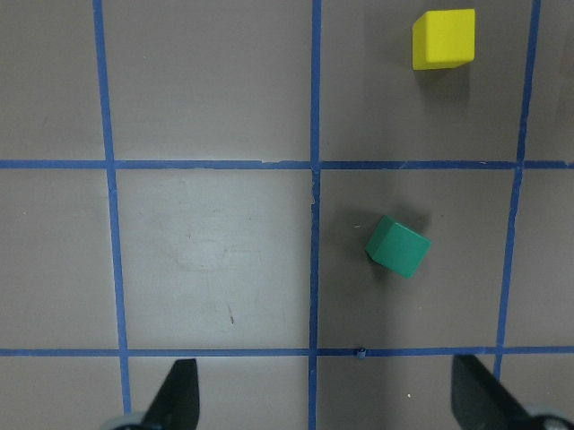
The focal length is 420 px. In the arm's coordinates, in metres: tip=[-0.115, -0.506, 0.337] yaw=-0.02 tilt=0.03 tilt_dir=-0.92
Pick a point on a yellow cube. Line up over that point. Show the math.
Yellow cube: pixel (443, 33)
Going straight down, the gripper lands at: (295, 224)
Error right in the picture: about 0.149 m
Error up in the picture: about 0.200 m
Picture right, in the arm's axes = (cos(yaw), sin(yaw)) = (cos(-0.02), sin(-0.02)) = (1.000, -0.020)
Picture up, in the arm's axes = (-sin(yaw), cos(yaw)) = (0.020, 1.000)
Move = error right * picture right + error up * picture up = 0.149 * (1.000, -0.020) + 0.200 * (0.020, 1.000) = (0.153, 0.197) m
Target = tip + move = (-0.115, -0.506) + (0.153, 0.197) = (0.038, -0.309) m
Distance to move = sqrt(0.153^2 + 0.197^2) = 0.249 m
Lined up before moving (within 0.02 m)? 0.249 >= 0.02, so no
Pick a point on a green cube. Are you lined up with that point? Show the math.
Green cube: pixel (395, 246)
Going straight down, the gripper lands at: (295, 224)
Error right in the picture: about 0.106 m
Error up in the picture: about -0.018 m
Picture right, in the arm's axes = (cos(yaw), sin(yaw)) = (cos(-0.02), sin(-0.02)) = (1.000, -0.020)
Picture up, in the arm's axes = (-sin(yaw), cos(yaw)) = (0.020, 1.000)
Move = error right * picture right + error up * picture up = 0.106 * (1.000, -0.020) + (-0.018) * (0.020, 1.000) = (0.106, -0.020) m
Target = tip + move = (-0.115, -0.506) + (0.106, -0.020) = (-0.009, -0.526) m
Distance to move = sqrt(0.106^2 + (-0.020)^2) = 0.108 m
Lined up (within 0.02 m)? 0.108 >= 0.02, so no
